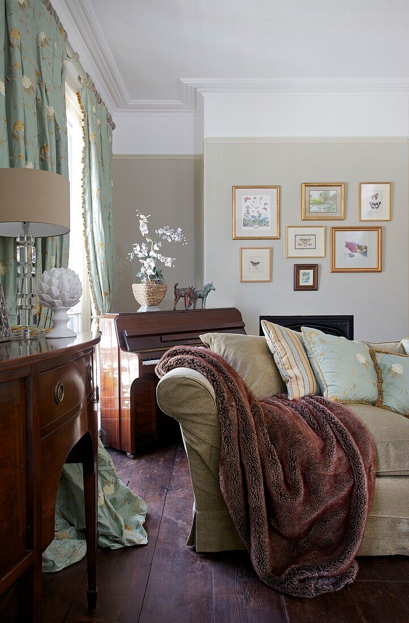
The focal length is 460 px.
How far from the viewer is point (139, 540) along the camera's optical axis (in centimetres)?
196

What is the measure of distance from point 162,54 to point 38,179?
2681 mm

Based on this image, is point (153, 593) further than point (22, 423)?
Yes

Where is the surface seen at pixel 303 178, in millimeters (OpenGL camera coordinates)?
(940, 1256, -4324)

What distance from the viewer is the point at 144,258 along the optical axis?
4215 millimetres

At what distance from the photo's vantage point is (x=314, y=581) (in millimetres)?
1650

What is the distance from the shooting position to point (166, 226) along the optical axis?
4.44 metres

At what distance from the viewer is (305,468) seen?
1.77m

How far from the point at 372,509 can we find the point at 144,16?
341 centimetres

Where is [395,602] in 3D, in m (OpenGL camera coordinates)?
(0.66, -1.00, -1.57)

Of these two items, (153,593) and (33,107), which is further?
(33,107)

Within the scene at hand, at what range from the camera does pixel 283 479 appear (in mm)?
1737

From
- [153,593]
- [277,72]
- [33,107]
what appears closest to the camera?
[153,593]

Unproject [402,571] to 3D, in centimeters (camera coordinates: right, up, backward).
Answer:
(76, -100, -175)

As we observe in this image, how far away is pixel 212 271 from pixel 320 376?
2.20 m

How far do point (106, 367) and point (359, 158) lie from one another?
3041mm

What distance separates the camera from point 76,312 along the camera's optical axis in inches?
142

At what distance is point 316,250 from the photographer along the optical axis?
432 centimetres

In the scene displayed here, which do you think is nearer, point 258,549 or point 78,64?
point 258,549

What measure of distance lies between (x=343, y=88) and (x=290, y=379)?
3.28m

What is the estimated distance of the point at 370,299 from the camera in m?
4.38

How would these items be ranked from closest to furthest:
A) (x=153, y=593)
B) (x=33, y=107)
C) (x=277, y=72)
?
1. (x=153, y=593)
2. (x=33, y=107)
3. (x=277, y=72)

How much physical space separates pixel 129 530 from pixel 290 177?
341cm
